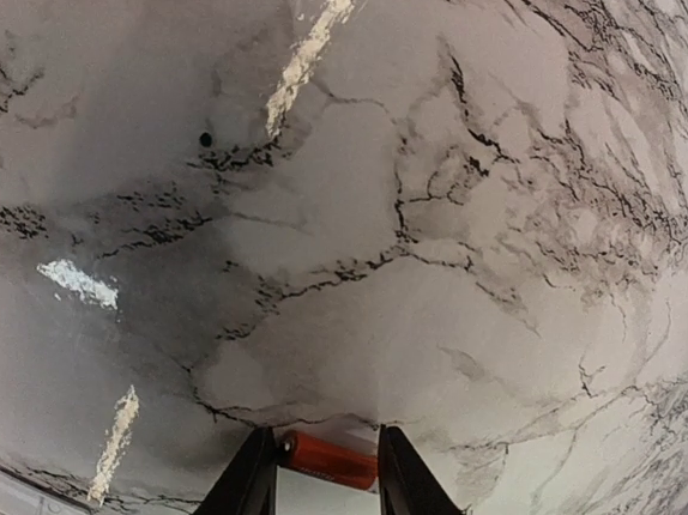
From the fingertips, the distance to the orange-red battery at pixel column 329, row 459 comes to 7 mm.
